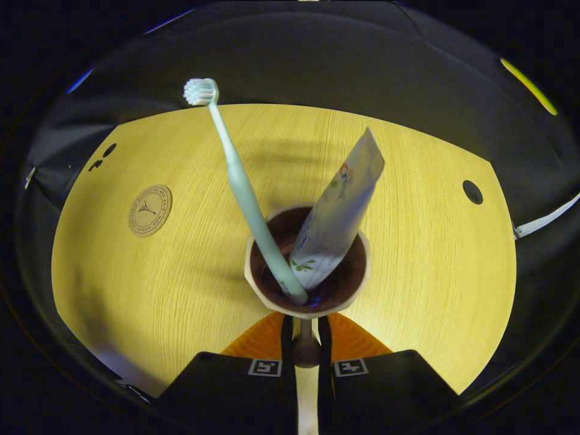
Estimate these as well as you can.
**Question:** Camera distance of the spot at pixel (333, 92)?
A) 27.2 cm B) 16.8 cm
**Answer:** A

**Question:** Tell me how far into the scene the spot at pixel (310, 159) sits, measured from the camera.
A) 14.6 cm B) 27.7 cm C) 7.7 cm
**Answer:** B

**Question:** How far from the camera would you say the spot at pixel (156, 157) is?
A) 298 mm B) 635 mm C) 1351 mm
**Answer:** A

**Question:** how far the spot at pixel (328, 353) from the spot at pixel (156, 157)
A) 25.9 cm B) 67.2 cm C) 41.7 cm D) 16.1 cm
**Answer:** C

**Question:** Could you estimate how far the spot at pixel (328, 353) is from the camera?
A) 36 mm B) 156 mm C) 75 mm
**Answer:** C

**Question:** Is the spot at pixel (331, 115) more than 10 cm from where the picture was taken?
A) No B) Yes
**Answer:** B

